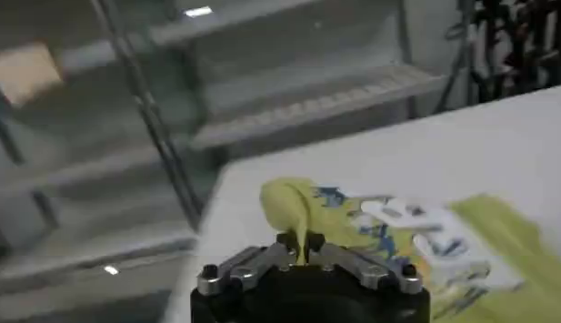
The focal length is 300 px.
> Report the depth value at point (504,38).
Roughly 1.019m.
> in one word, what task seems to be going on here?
folding
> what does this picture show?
a gripper's jaws are at a piece of printed fabric on a white table, with blurry metal shelves in the background.
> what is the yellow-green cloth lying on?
it's lying on a white table.
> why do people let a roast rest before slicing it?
resting helps the meat hold on to its juices when it's cut.
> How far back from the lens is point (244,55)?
Roughly 1.301m.
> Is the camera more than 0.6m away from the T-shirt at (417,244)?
Nope.
